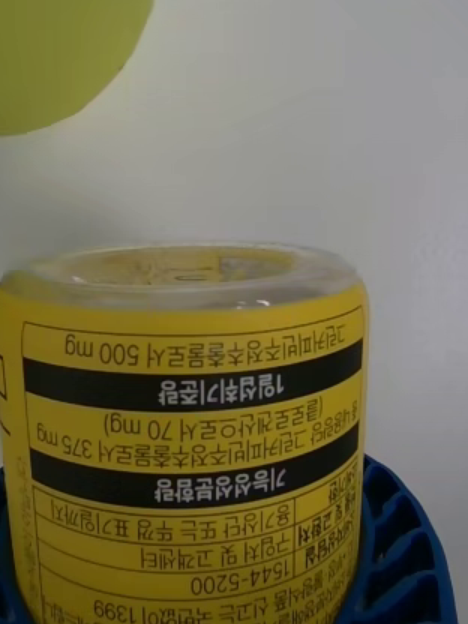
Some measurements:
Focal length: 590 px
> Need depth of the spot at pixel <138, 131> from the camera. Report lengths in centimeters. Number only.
27.7
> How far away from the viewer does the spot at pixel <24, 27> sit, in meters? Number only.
0.188
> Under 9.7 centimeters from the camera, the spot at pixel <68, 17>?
No
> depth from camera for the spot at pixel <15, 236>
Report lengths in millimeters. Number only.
285
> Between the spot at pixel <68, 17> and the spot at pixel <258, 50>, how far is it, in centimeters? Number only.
9.8
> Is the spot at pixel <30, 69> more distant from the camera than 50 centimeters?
No
